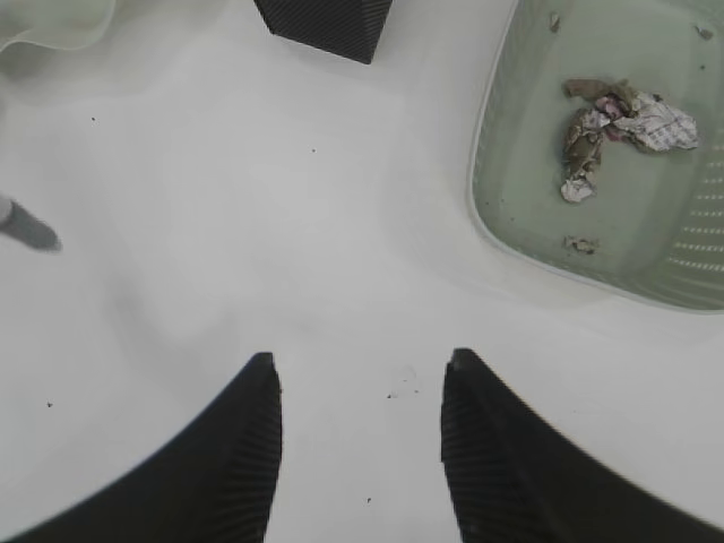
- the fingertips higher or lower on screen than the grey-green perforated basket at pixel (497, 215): lower
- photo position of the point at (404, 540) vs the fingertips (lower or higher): lower
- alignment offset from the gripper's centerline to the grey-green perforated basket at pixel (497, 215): right 9.2 cm / down 5.3 cm
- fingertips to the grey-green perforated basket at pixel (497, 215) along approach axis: 22.7 cm
